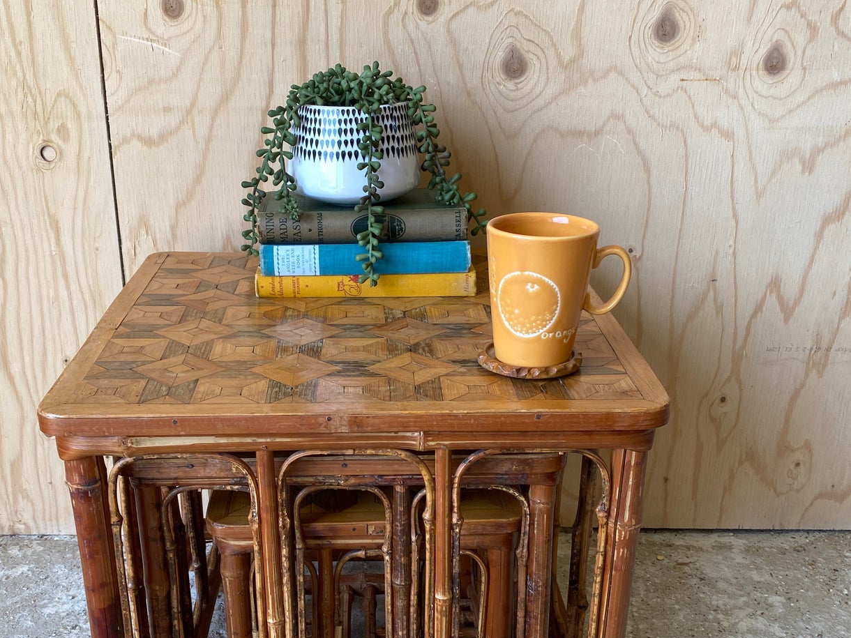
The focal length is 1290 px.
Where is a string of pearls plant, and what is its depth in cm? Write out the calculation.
Position in the image: (369, 147)
Opposite edges: (259, 158), (444, 147)
Apparent size = √((444 - 259)² + (158 - 147)²) = 185 px
Actual size ≈ 16.6 cm
Distance = focal length · actual size / apparent size = 1290 · 16.6 / 185 = 115.8 cm
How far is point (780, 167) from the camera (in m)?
1.301
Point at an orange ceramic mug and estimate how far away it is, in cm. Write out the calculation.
Position in the image: (543, 284)
Opposite edges: (524, 367), (558, 215)
Apparent size = √((558 - 524)² + (367 - 215)²) = 156 px
Actual size ≈ 11.6 cm
Distance = focal length · actual size / apparent size = 1290 · 11.6 / 156 = 95.9 cm
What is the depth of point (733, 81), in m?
1.270
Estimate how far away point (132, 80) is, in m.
1.287
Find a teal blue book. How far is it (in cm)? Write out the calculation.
Position in the image: (351, 263)
Opposite edges: (260, 260), (467, 258)
Apparent size = √((467 - 260)² + (260 - 258)²) = 207 px
Actual size ≈ 18.4 cm
Distance = focal length · actual size / apparent size = 1290 · 18.4 / 207 = 114.7 cm
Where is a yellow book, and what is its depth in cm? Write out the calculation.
Position in the image: (366, 291)
Opposite edges: (256, 286), (473, 286)
Apparent size = 473 - 256 = 217 px
Actual size ≈ 19.5 cm
Distance = focal length · actual size / apparent size = 1290 · 19.5 / 217 = 115.9 cm
